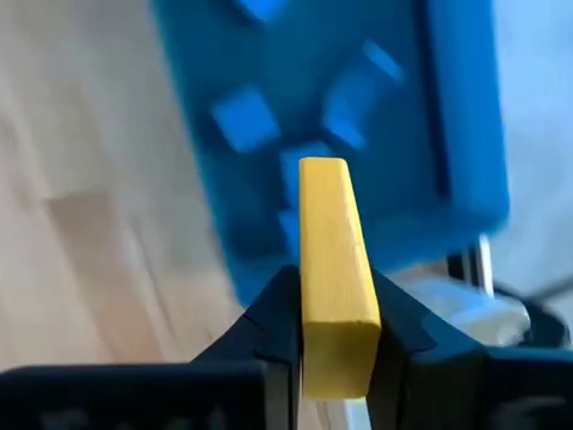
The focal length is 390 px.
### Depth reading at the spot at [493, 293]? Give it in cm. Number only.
34.2

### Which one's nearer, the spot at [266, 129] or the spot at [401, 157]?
spot at [266, 129]

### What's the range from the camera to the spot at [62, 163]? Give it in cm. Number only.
23.8

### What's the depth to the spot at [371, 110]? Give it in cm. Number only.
28.6

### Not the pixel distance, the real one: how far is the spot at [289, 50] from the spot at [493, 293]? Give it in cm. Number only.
26.9

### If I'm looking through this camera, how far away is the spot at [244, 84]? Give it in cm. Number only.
25.8

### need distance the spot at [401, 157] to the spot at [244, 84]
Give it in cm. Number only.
13.2

